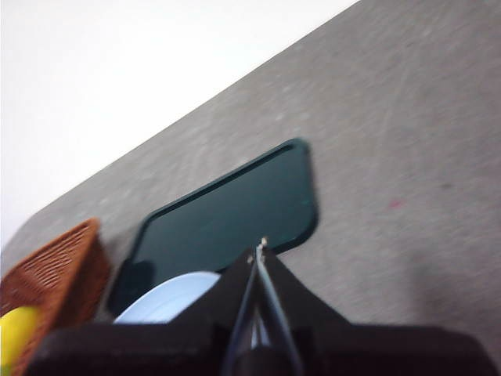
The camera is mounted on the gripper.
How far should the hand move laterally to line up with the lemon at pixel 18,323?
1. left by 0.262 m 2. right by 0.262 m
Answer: 1. left by 0.262 m
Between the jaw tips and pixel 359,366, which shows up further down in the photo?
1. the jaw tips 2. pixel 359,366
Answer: 2. pixel 359,366
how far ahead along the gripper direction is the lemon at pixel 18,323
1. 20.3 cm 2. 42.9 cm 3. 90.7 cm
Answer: 1. 20.3 cm
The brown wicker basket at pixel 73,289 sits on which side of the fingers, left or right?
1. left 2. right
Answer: 1. left
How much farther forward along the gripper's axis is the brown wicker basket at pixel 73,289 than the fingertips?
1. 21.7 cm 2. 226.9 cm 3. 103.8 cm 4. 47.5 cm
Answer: 1. 21.7 cm
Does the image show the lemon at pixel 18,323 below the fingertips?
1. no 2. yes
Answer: 2. yes
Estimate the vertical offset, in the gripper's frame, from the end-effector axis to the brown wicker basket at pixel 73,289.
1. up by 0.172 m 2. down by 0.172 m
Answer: 2. down by 0.172 m
